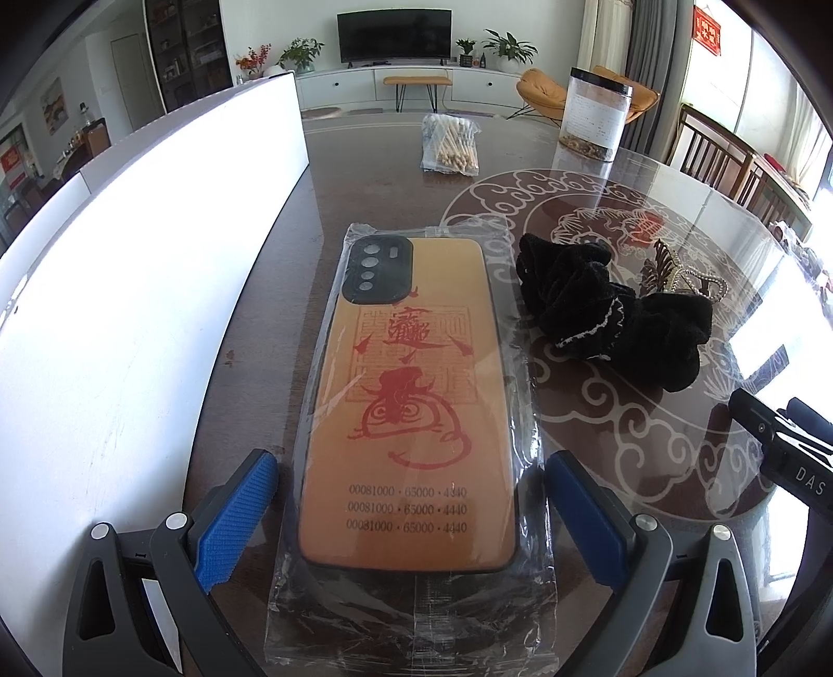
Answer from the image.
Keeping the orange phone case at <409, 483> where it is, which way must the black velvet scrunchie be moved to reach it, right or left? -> left
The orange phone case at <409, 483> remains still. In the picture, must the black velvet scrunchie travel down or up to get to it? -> down
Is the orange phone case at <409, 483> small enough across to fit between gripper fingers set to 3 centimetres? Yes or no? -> no
